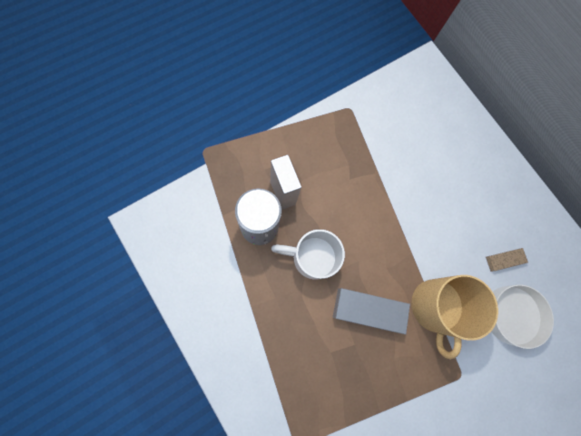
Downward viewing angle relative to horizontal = 77°
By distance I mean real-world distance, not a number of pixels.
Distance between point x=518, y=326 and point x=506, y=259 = 4.6 in
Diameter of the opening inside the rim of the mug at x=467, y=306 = 3.5 in
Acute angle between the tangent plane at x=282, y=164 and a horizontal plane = 0°
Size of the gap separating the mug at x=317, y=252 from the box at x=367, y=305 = 1.1 in
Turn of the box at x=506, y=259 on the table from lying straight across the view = 13°
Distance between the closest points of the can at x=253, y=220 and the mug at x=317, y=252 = 0.5 in
